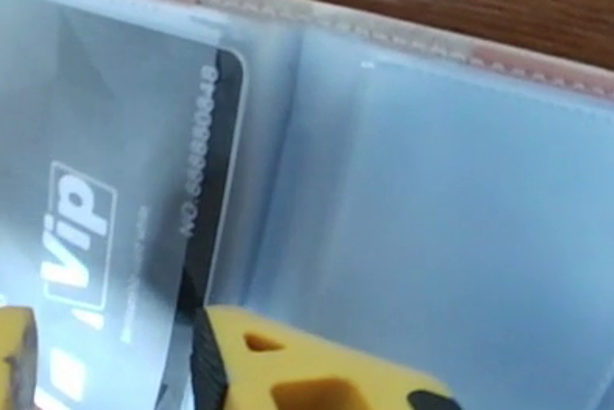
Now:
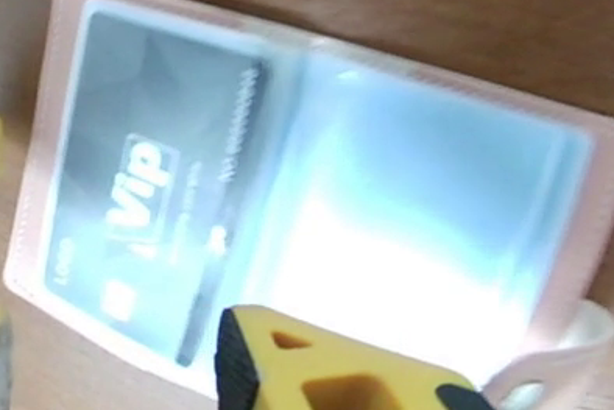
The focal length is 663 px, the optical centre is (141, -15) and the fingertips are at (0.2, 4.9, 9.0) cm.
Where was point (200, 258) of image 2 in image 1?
[160, 336]
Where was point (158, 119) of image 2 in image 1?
[87, 142]
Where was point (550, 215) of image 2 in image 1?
out of view
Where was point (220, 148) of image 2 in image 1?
[176, 187]
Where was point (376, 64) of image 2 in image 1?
[407, 45]
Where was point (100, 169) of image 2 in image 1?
[25, 205]
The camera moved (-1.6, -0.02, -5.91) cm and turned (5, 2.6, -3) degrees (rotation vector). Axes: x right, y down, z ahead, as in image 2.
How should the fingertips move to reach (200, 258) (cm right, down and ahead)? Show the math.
In image 1: (160, 336)
Lens distortion: small
Corrected for the turn = (160, 336) rotated by (-5, -2.6, 3) degrees = (109, 414)
Parallax in y = 414 − 258 = 156 px
Pixels from centre = 414 − (-15) = 429 px
Depth = (focal length × move down − pixels from centre × move ahead) / parallax = (663 × (-0.02) − 429 × (-5.91)) / 156 = (-13.26 − (-2535.39)) / 156 = 2522.13 / 156 = 16.2 cm
Right of the camera ≈ 1.6 cm
Down from the camera ≈ 7.1 cm
Offset = (right, down, depth) − fingertips = (1.6, 7.1, 16.2) − (0.2, 4.9, 9.0) = (1.4, 2.2, 7.2) cm
Is that point where the fingertips would close? no
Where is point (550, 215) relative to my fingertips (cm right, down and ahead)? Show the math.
In image 1: out of view, so can't triangulate
Depth ≈ 11.7 cm
Right of the camera ≈ 9.1 cm
Down from the camera ≈ 5.1 cm
Offset = (right, down, depth) − fingertips = (9.1, 5.1, 11.7) − (0.2, 4.9, 9.0) = (8.9, 0.2, 2.7) cm
Is that point where the fingertips would close? no
